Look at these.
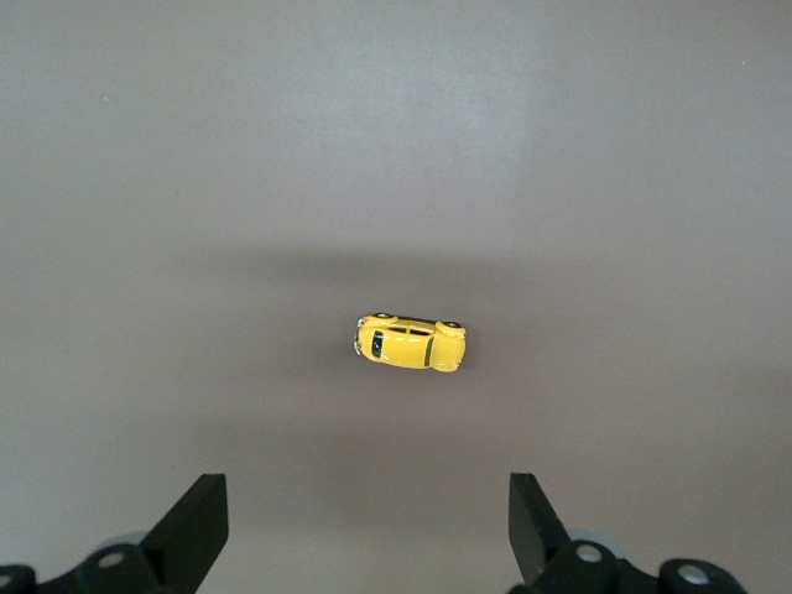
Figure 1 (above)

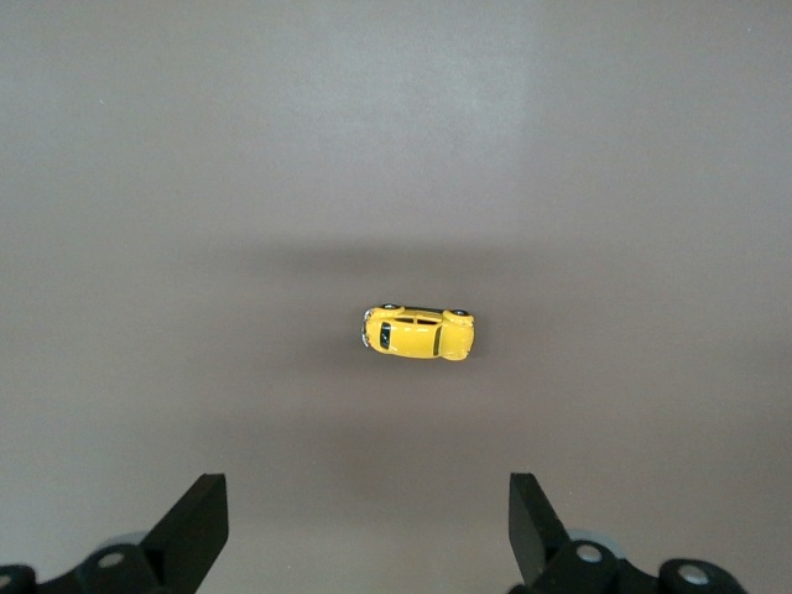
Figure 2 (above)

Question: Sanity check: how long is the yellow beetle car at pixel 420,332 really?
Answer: 11 centimeters.

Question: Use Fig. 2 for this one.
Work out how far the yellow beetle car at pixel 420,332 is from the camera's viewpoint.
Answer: 45 centimeters.

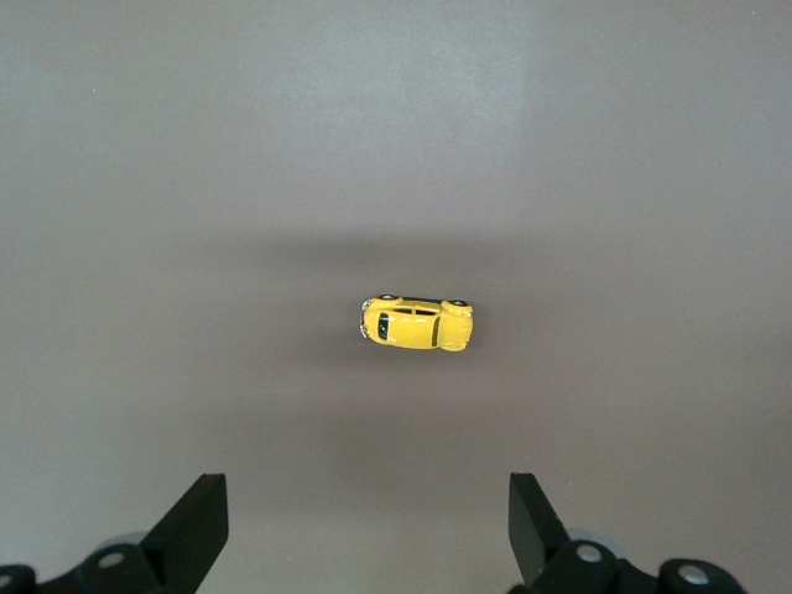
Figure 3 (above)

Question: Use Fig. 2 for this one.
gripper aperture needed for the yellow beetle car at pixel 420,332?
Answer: 5 centimeters.

